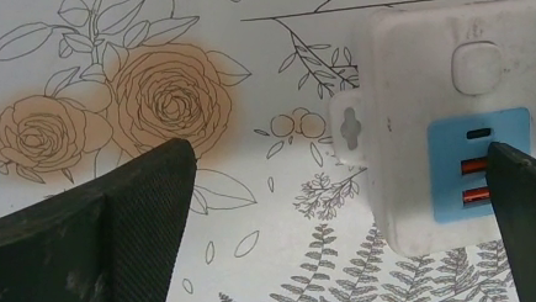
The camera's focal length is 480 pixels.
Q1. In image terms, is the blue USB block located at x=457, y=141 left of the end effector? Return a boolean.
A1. false

